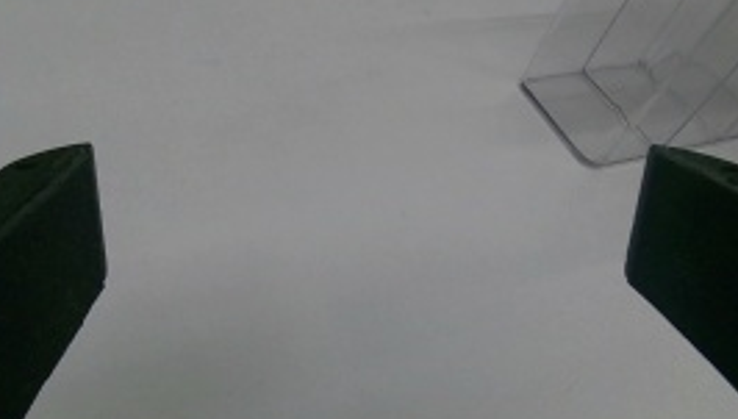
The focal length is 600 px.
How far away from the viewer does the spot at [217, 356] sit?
I'd estimate 0.185m.

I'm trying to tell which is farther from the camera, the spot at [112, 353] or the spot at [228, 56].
It's the spot at [228, 56].

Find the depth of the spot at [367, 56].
0.289m, roughly.

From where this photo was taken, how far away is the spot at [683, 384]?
About 0.222m.

